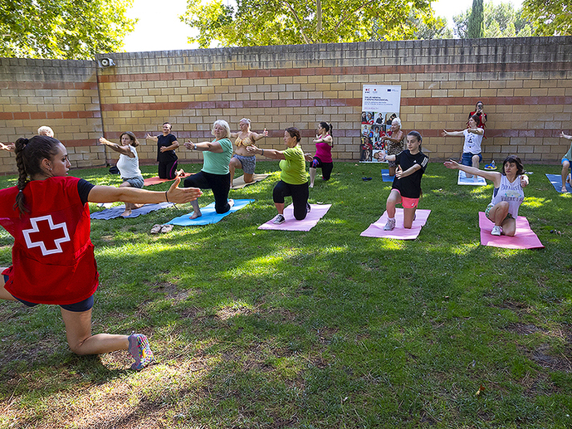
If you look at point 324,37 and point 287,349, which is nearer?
point 287,349

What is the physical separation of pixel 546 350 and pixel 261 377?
2.15 m

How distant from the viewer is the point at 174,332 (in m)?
3.50

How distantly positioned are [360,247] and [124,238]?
3499 millimetres

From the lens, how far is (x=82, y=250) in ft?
9.21

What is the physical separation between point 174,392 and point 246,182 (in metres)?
7.83

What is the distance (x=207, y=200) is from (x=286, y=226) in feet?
9.20

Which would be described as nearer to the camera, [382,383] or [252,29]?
[382,383]

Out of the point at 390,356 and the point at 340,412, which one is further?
the point at 390,356

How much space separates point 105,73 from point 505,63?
42.4ft

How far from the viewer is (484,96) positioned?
12.7 metres

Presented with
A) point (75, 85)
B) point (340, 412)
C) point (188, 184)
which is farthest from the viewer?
point (75, 85)

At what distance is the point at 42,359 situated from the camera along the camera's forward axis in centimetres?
316

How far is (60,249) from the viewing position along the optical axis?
270 centimetres

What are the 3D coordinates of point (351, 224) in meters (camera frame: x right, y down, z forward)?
(1.05, 0.16, 6.56)

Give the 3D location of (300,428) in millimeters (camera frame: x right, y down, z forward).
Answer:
(83, 1250, 2406)

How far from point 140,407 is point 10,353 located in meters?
1.40

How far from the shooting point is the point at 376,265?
15.8 ft

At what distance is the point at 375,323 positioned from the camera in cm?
353

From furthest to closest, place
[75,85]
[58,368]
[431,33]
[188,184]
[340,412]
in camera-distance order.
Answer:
[431,33]
[75,85]
[188,184]
[58,368]
[340,412]

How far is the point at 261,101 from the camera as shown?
13813 millimetres

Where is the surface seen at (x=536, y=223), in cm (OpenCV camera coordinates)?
(391, 14, 639)

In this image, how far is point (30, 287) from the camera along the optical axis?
8.82 feet
